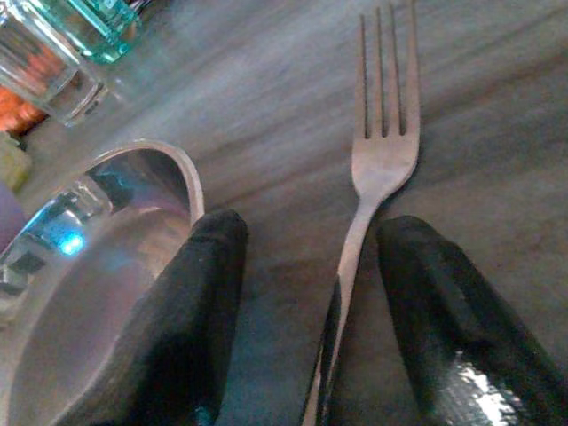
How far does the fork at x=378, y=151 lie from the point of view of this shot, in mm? 116 millimetres.
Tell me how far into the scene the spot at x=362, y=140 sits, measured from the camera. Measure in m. 0.122 metres.
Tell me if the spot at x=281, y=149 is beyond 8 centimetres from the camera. Yes.
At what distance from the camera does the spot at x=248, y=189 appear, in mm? 148 millimetres.
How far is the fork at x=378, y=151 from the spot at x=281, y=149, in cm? 4.7 centimetres.
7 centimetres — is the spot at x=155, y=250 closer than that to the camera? No.
